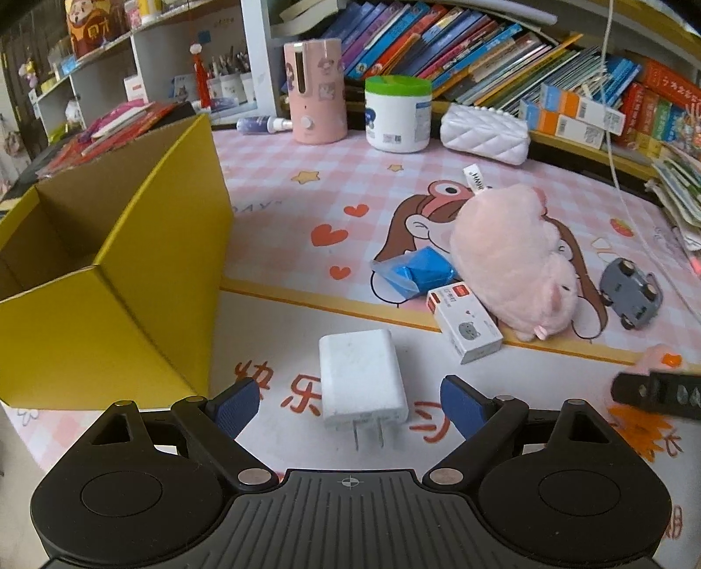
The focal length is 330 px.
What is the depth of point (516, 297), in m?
0.186
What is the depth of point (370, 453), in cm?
16.4
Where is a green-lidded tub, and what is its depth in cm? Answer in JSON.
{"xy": [397, 114], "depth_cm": 36.5}
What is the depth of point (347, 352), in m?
0.178
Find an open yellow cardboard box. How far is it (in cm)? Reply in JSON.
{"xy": [109, 279], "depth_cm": 10.2}
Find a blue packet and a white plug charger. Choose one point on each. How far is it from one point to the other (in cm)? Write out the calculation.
Blue packet: pixel (416, 271), depth ~ 22.3 cm
White plug charger: pixel (359, 378), depth ~ 16.7 cm
Difference across the image ~ 7.4 cm
Depth difference = 22.3 - 16.7 = 5.6 cm
Total distance = sqrt(difference across the image**2 + depth difference**2) = sqrt(7.4**2 + 5.6**2) = 9.3 cm
